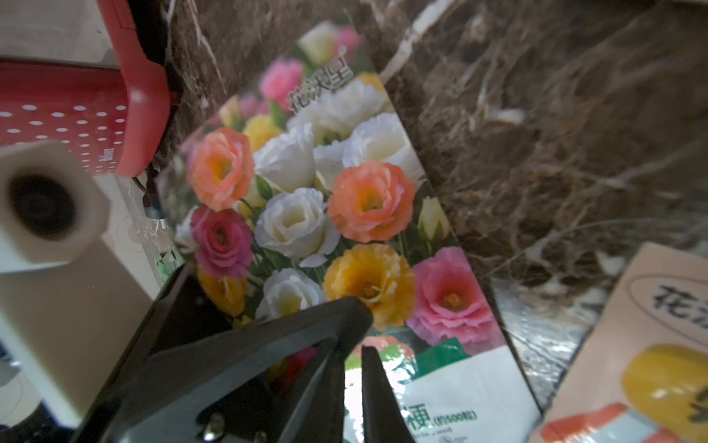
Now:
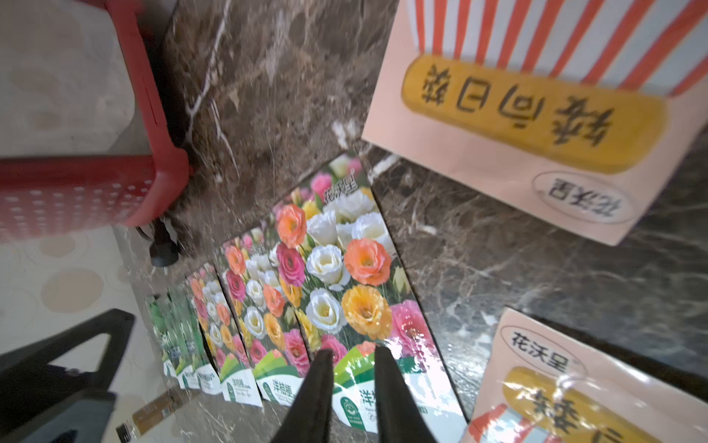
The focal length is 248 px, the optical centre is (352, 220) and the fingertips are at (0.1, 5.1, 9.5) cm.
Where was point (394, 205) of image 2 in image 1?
[446, 84]
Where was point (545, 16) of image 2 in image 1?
out of view
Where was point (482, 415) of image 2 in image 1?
[571, 416]
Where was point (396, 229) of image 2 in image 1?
[447, 127]
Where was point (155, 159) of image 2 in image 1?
[124, 75]
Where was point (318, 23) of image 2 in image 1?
out of view
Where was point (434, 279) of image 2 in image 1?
[509, 203]
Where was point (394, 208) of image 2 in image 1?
[445, 89]
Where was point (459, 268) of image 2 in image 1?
[563, 179]
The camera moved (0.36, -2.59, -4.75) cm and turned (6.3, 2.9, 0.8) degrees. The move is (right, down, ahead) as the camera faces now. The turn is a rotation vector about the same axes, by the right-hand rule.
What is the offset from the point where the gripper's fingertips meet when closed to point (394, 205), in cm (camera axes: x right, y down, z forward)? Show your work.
Match in image 1: (446, 84)
Lens distortion: small
Without the rotation = (446, 84) rotated by (-6.3, -2.9, -0.8) degrees = (426, 118)
Parallax in y = 118 - 205 = -87 px
Pixels from centre = 118 - 220 = -102 px
Depth = (focal length * move down - pixels from centre * move ahead) / parallax = (248 * (-2.59) - (-102) * (-4.75)) / (-87) = (-642.32 - 484.5) / (-87) = -1126.82 / (-87) = 13.0 cm
Right of the camera = (x - centre x) * depth / focal length = (394 - 352) * 13.0 / 248 = 2.2 cm
Down from the camera = (y - centre y) * depth / focal length = (205 - 220) * 13.0 / 248 = -0.8 cm
From the fingertips = (right, down, depth) - fingertips = (2.2, -0.8, 13.0) - (0.1, 5.1, 9.5) = (2.1, -5.9, 3.5) cm
Between the fingers? no
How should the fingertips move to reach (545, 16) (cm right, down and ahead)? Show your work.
Match in image 1: out of view, so can't triangulate
Estimated depth ≈ 8.5 cm
Right of the camera ≈ 6.6 cm
Down from the camera ≈ -6.5 cm
From the fingertips = (right, down, depth) - fingertips = (6.6, -6.5, 8.5) - (0.1, 5.1, 9.5) = (6.5, -11.6, -1.0) cm
Between the fingers? no
